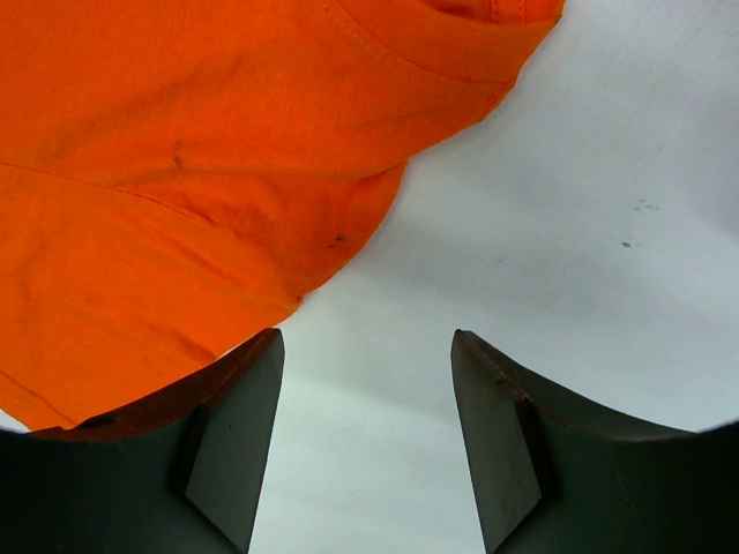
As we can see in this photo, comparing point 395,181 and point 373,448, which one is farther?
point 373,448

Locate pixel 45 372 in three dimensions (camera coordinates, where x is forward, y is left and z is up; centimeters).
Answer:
(21.2, 15.1, -4.6)

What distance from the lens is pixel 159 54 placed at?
148 millimetres

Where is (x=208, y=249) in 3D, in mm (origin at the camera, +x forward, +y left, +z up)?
(181, 62, 10)

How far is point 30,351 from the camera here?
0.207 metres

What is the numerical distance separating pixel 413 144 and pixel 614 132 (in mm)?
76

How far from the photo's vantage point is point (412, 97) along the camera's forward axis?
15.0 cm

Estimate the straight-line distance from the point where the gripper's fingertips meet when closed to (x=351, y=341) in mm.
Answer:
60

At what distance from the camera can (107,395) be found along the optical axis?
21.9cm

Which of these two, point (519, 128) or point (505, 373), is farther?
point (519, 128)

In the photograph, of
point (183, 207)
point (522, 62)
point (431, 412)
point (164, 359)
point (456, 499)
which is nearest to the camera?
point (522, 62)

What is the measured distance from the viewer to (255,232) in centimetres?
17.6

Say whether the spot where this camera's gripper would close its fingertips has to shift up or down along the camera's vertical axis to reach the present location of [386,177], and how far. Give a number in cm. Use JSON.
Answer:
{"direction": "up", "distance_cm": 5.6}

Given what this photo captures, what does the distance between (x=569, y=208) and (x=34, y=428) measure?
273mm

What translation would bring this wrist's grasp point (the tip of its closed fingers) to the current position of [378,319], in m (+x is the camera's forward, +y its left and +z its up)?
(0.054, -0.006, 0.001)

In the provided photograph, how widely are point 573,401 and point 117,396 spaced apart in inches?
8.34

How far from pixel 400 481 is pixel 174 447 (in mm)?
210

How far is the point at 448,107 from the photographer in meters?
0.151

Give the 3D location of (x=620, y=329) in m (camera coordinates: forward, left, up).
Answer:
(0.205, -0.116, -0.025)

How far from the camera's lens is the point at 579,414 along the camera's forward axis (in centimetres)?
7.6

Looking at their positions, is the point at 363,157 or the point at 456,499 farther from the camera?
the point at 456,499

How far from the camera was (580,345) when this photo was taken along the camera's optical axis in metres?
0.210

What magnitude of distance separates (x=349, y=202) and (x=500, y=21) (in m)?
0.078

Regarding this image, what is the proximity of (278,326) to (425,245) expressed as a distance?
7.4 cm

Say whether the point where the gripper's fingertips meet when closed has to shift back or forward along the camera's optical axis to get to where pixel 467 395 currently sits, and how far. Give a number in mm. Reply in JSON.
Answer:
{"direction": "back", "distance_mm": 25}

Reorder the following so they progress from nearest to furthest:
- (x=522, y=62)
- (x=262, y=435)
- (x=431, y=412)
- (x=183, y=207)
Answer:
(x=262, y=435)
(x=522, y=62)
(x=183, y=207)
(x=431, y=412)

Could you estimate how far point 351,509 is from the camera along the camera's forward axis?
0.264 metres
